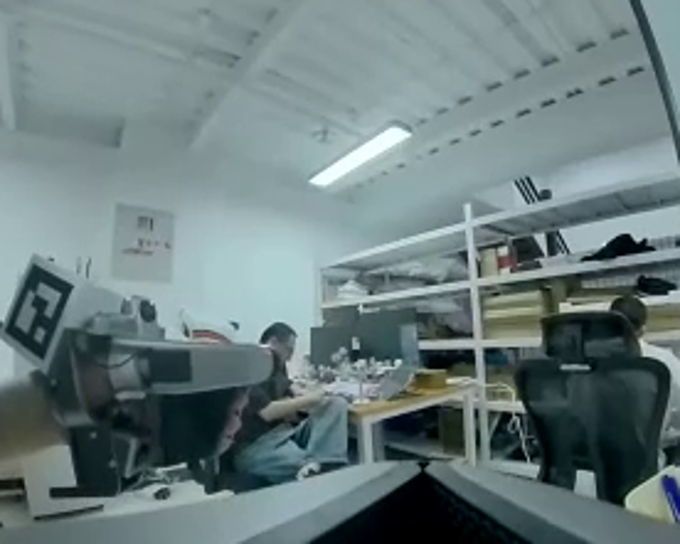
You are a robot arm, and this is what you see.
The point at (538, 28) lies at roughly 1.76 m from the camera.
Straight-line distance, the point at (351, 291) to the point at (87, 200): 2.32 m.
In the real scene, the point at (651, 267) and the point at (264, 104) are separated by 2.78 m, point to point.
